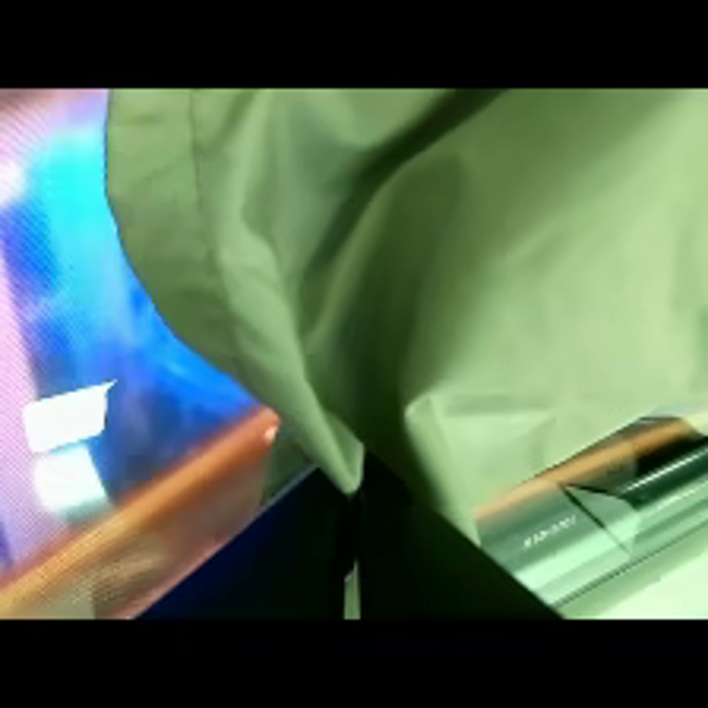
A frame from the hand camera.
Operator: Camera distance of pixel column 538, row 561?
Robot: 0.331 m
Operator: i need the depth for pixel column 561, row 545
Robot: 0.334 m
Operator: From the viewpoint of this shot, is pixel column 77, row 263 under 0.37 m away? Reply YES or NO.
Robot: YES
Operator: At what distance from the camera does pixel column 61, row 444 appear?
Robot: 0.165 m
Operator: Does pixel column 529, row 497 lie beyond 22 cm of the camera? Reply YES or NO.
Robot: YES
